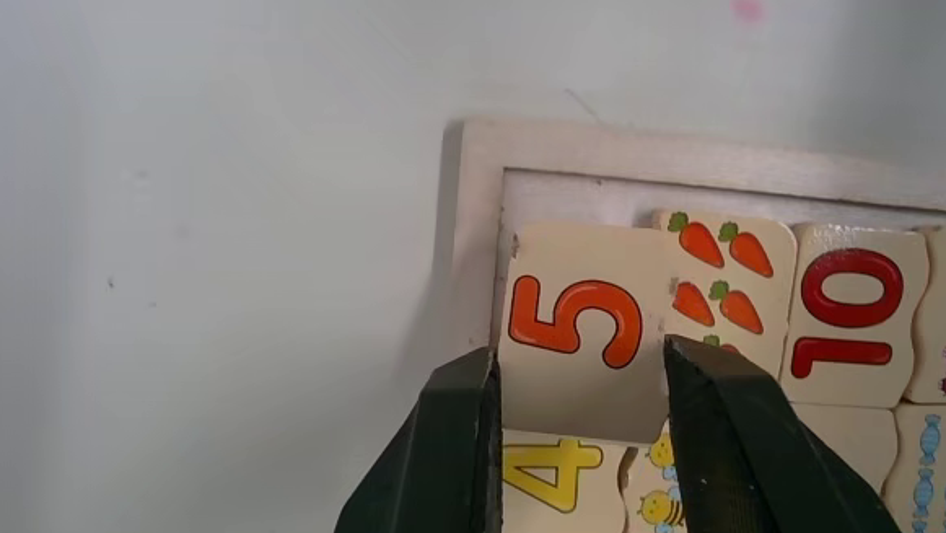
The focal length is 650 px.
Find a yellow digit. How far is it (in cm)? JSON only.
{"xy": [565, 458], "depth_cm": 12.3}
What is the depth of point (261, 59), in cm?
11.3
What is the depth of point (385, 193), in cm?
11.8
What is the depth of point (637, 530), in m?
0.126
